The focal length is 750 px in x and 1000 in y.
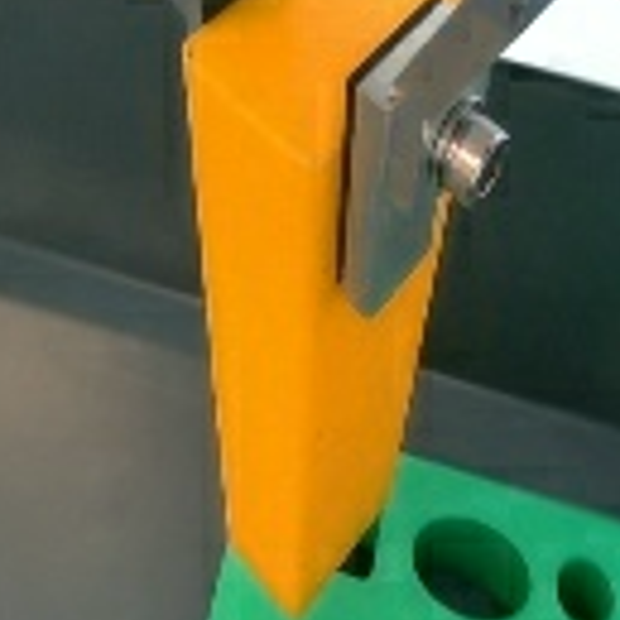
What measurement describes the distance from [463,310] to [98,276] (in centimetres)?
23.4

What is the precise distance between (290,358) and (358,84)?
45 millimetres

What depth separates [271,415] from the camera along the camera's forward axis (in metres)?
0.166

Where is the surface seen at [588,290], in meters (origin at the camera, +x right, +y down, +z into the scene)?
(0.148, -0.007, 0.410)

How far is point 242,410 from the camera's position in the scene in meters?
0.174

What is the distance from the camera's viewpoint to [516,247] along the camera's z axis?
409 mm

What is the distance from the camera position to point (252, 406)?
170mm

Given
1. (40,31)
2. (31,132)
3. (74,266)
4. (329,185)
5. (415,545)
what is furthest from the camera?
(74,266)

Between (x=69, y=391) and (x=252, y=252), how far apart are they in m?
0.343

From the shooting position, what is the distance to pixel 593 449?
0.448 metres

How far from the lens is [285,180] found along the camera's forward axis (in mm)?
120

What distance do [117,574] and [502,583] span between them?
0.203m

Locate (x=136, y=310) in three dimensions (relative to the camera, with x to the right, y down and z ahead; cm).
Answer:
(-11.2, 0.0, 47.8)

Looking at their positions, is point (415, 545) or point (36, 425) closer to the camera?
point (415, 545)

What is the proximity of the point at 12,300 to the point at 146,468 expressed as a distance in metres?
0.133

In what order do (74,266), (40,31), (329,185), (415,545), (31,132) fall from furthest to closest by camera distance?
(74,266), (31,132), (40,31), (415,545), (329,185)

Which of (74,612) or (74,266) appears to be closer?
(74,612)

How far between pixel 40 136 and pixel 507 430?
0.311 metres

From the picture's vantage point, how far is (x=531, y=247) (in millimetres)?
407

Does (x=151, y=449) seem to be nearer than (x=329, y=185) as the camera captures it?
No

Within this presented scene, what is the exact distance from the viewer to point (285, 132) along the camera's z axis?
11.7 cm

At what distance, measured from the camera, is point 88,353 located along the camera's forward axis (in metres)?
0.462

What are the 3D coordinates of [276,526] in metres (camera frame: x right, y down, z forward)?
(-0.009, 0.043, 0.197)
